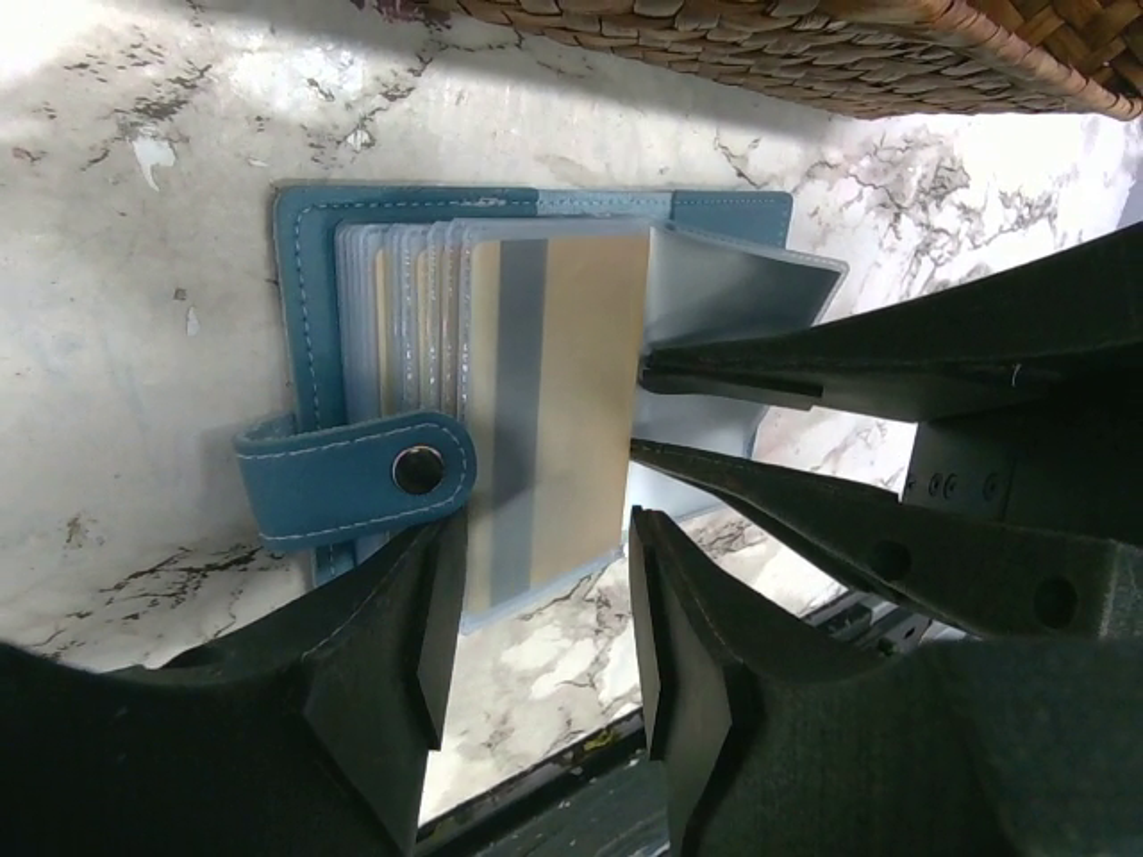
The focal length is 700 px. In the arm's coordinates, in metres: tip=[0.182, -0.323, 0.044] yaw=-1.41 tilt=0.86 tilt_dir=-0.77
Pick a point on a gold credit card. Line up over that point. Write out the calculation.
Gold credit card: at (556, 395)
Going straight down, the gripper lands at: (505, 502)
Offset right in the image ~ 0.016 m
Offset up in the image ~ 0.022 m
Image right, in the arm's axes = (cos(yaw), sin(yaw)) = (cos(-1.41), sin(-1.41)) = (0.160, -0.987)
Image up, in the arm's axes = (-sin(yaw), cos(yaw)) = (0.987, 0.160)
Move = offset right * image right + offset up * image up = 0.016 * (0.160, -0.987) + 0.022 * (0.987, 0.160) = (0.024, -0.012) m
Goal = tip + move = (0.182, -0.323) + (0.024, -0.012) = (0.206, -0.335) m
Length of the move = sqrt(0.024**2 + (-0.012)**2) = 0.027 m
Already lined up (within 0.02 m)? 0.027 >= 0.02, so no
